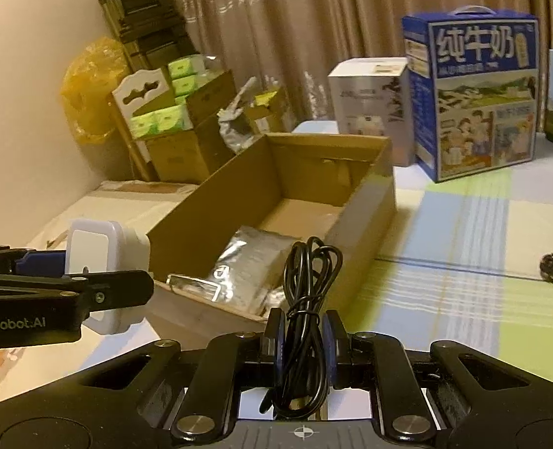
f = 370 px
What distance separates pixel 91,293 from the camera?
0.15 m
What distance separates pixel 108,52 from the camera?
1.46 m
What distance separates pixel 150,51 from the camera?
1.76 m
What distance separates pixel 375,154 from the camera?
0.50 m
